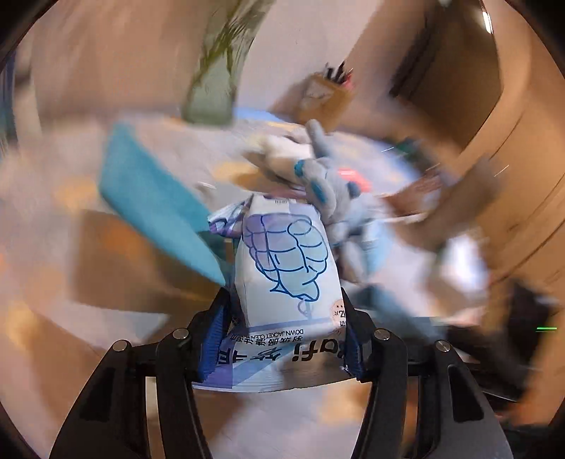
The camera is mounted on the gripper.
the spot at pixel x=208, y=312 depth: 8.8 cm
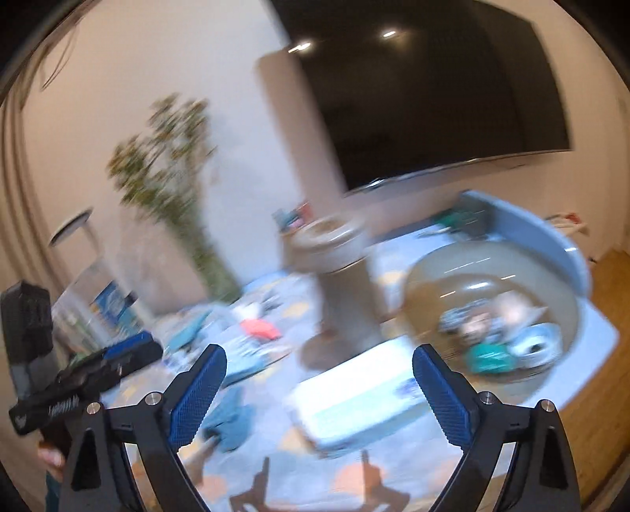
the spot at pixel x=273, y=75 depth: 41.5 cm
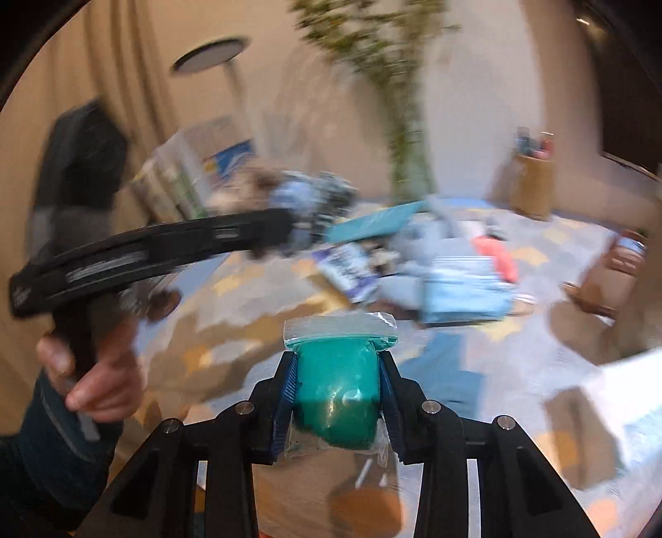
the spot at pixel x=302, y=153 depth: 53.6 cm
